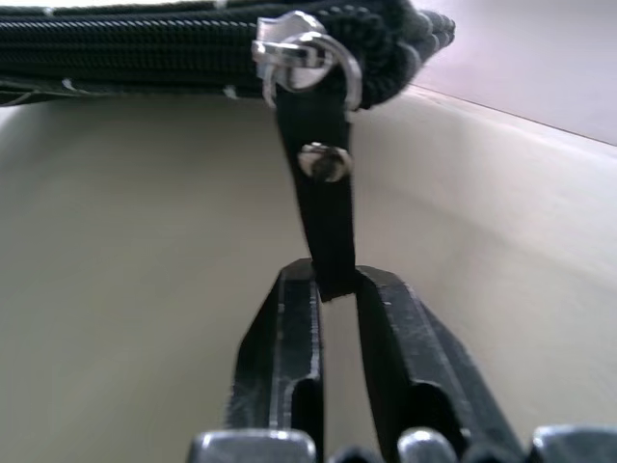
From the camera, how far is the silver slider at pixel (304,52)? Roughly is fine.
Maybe 7 centimetres.
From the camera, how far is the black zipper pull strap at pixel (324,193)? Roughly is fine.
Maybe 7 centimetres.
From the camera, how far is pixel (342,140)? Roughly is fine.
Maybe 7 centimetres.
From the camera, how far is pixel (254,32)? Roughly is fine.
Maybe 8 centimetres.
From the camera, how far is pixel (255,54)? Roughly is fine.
Maybe 7 centimetres.
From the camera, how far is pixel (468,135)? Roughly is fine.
Maybe 14 centimetres.
